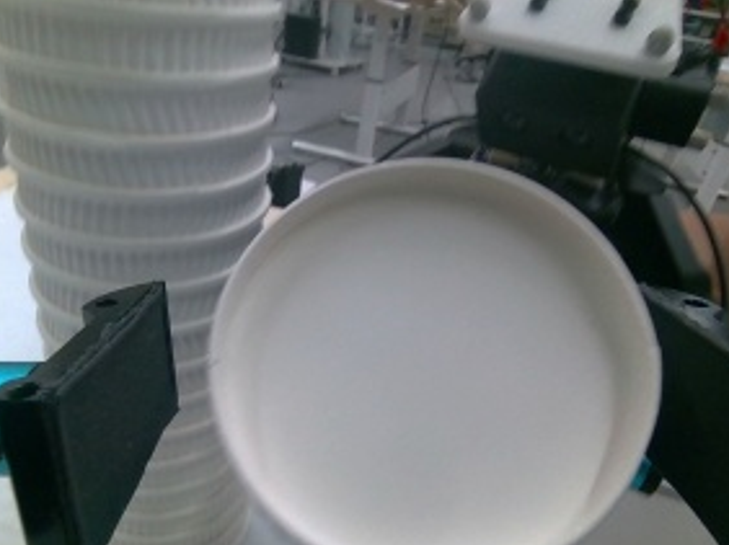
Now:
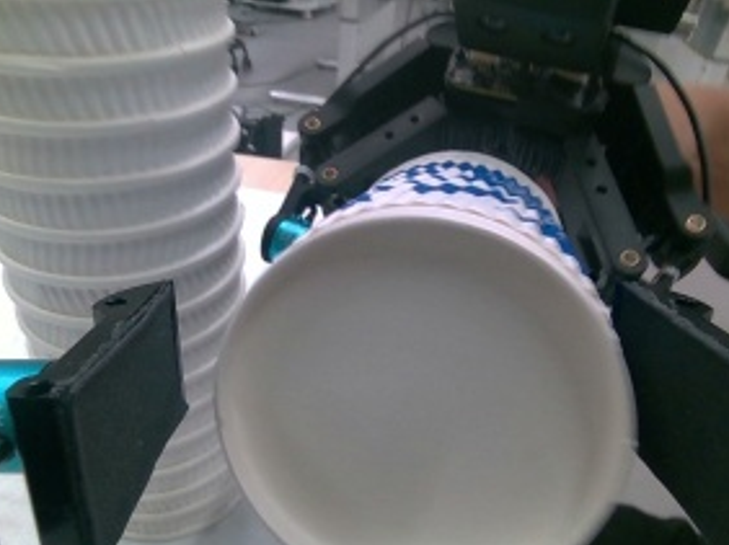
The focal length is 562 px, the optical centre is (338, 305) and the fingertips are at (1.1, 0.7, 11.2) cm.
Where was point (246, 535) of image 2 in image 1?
out of view
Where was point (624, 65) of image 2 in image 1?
[640, 178]
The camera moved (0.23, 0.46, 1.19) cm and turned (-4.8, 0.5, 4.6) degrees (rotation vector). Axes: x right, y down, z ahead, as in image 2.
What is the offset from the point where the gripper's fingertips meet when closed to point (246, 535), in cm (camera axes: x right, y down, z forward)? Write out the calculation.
Match in image 1: out of view, so can't triangulate
Depth ≈ 24.0 cm
Right of the camera = (x - centre x) * depth / focal length = (246 - 338) * 24.0 / 562 = -3.9 cm
Down from the camera = (y - centre y) * depth / focal length = (535 - 305) * 24.0 / 562 = 9.8 cm
From the fingertips = (right, down, depth) - fingertips = (-3.9, 9.8, 24.0) - (1.1, 0.7, 11.2) = (-5.0, 9.1, 12.8) cm
Between the fingers? no
